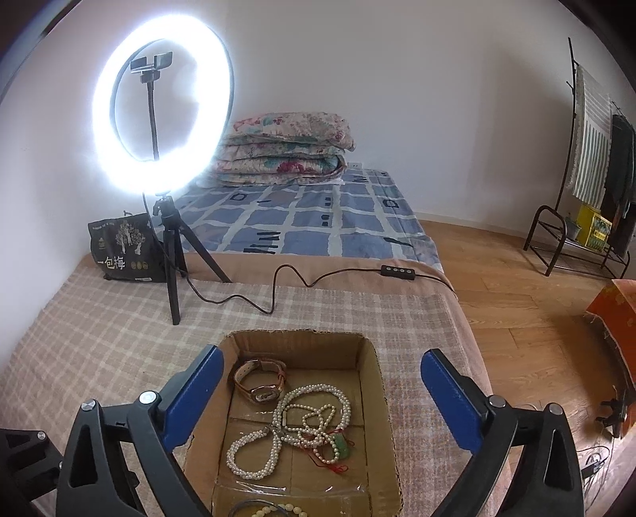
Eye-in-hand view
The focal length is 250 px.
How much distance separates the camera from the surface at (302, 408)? about 9.7 inches
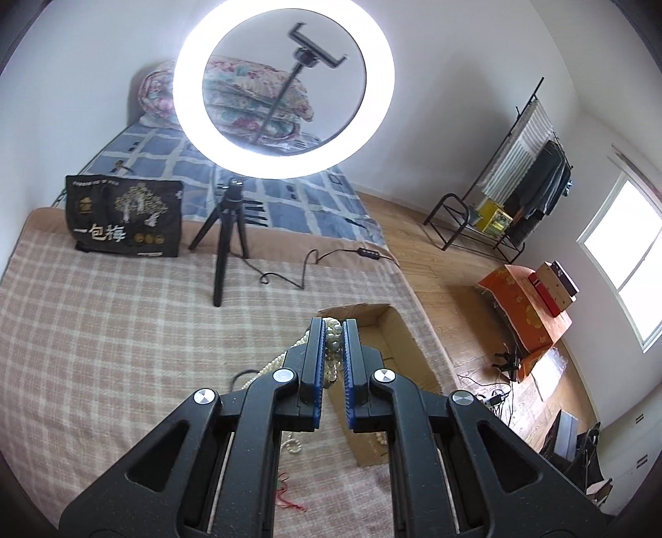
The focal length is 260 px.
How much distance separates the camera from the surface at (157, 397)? about 9.4 inches
